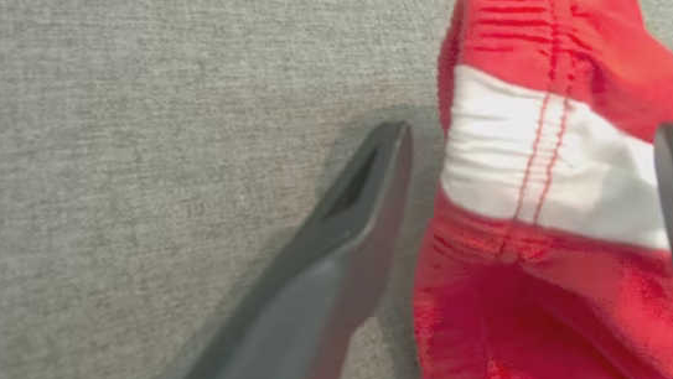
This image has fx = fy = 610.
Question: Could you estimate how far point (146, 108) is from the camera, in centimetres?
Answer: Close to 15.0 centimetres.

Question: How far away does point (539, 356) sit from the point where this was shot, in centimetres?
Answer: Depth: 13.5 centimetres.

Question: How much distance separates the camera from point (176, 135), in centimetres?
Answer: Roughly 15.0 centimetres.

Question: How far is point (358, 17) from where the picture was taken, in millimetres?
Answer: Maybe 178 millimetres.

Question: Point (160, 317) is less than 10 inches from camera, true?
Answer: Yes.

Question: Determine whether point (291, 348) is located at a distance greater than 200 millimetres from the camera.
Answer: No.

